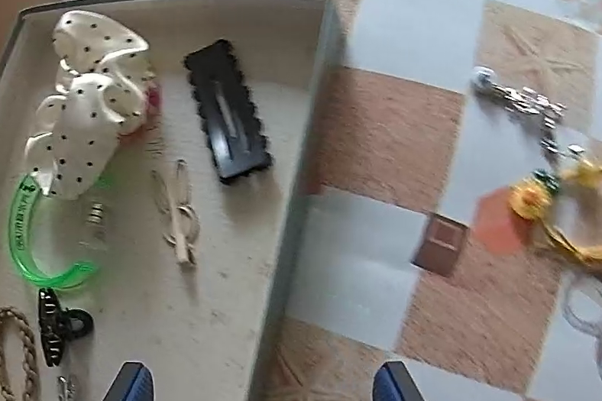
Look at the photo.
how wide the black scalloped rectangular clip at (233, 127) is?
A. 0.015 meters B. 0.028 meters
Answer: B
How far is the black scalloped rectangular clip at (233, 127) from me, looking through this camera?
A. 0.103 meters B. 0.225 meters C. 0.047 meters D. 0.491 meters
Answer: B
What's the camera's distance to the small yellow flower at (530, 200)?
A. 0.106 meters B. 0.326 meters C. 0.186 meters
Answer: C
